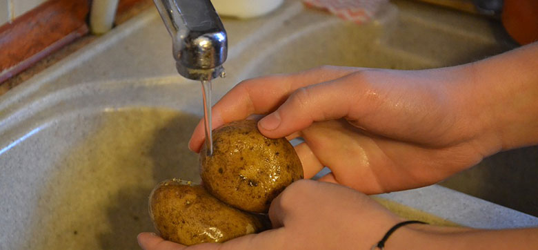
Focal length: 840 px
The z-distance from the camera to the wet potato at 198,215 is 520 mm.
